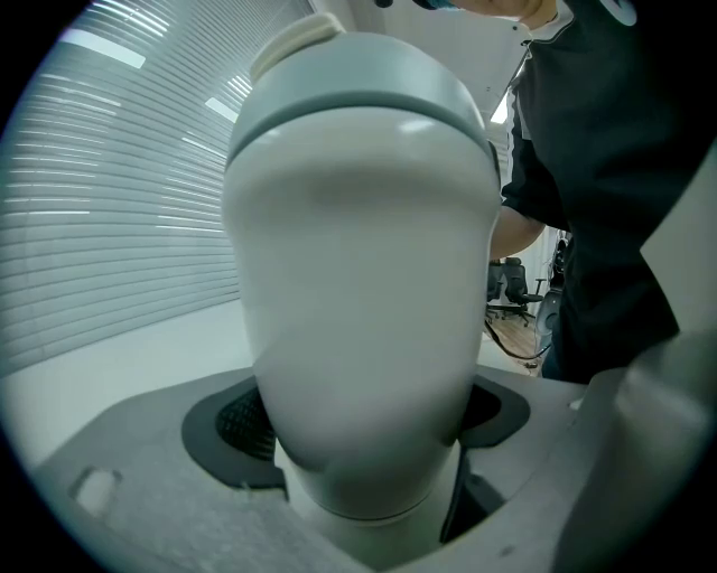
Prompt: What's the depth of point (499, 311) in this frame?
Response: Looks like 2.61 m.

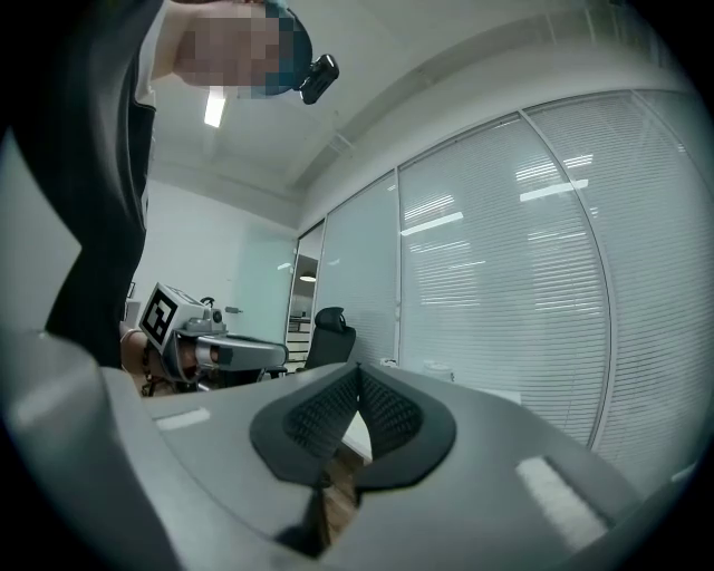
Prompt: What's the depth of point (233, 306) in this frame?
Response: Looks like 1.98 m.

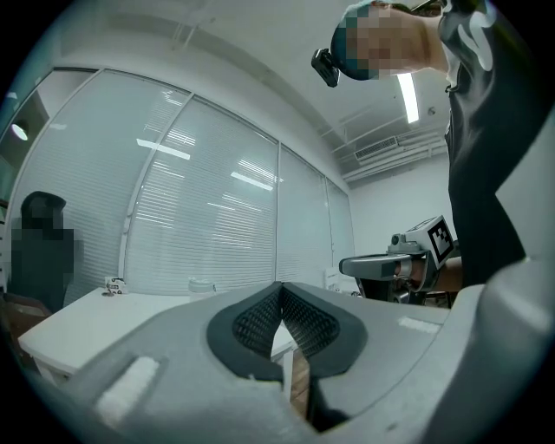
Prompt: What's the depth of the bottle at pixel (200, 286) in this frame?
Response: Looks like 0.38 m.

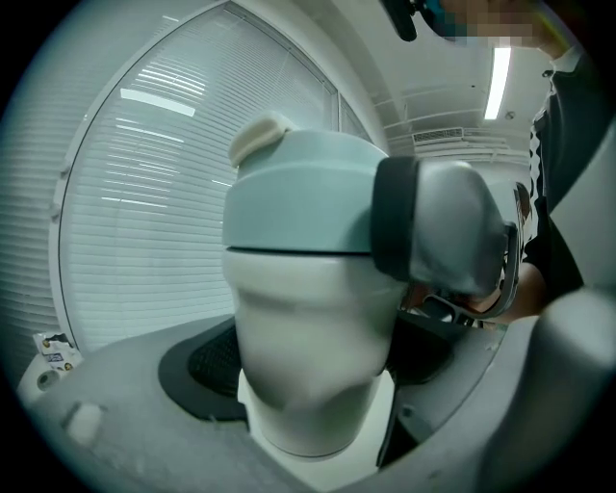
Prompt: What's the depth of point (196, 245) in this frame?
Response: Looks like 0.35 m.

